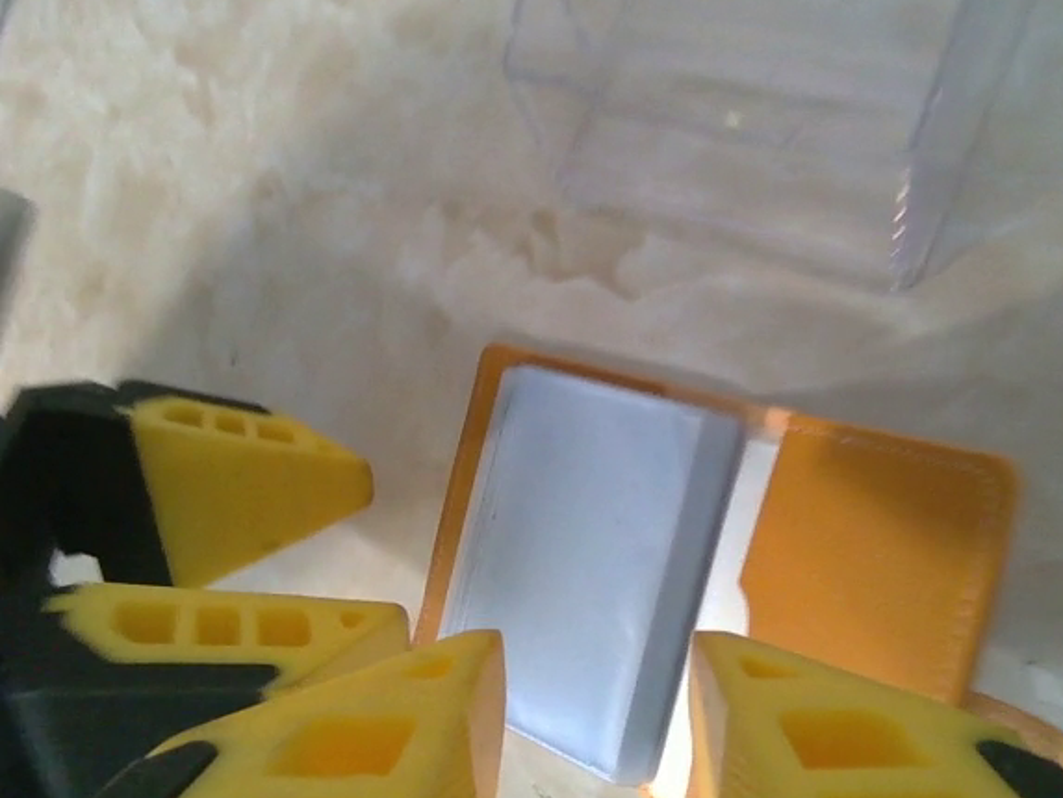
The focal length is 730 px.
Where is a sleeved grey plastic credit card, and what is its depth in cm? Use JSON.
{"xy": [603, 485], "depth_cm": 19.3}
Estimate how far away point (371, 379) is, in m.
0.250
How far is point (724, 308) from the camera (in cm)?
19.7
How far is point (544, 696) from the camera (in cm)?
19.6
